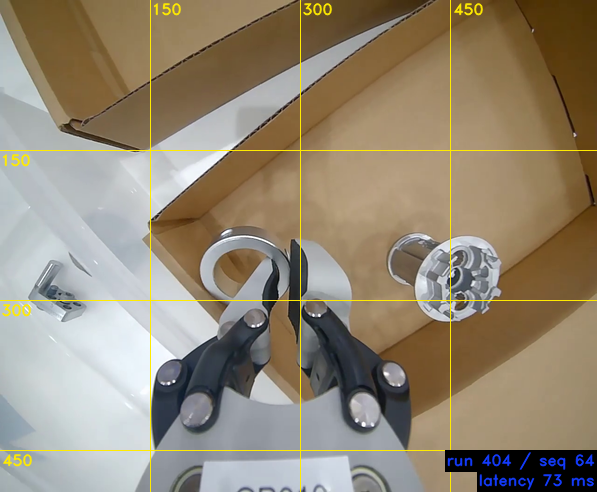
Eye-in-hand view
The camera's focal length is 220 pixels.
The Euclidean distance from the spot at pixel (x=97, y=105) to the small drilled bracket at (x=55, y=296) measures 0.162 m.
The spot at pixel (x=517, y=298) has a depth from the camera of 0.173 m.
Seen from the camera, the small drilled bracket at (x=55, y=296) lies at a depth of 0.181 m.
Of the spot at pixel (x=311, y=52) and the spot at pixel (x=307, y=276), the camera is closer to the spot at pixel (x=307, y=276).
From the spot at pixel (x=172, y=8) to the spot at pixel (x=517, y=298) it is 0.343 m.
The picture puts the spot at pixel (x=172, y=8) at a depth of 0.143 m.
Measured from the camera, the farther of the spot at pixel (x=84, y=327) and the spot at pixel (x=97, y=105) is the spot at pixel (x=84, y=327).
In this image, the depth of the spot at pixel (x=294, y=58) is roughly 0.144 m.
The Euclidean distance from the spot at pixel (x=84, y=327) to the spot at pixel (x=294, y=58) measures 0.288 m.
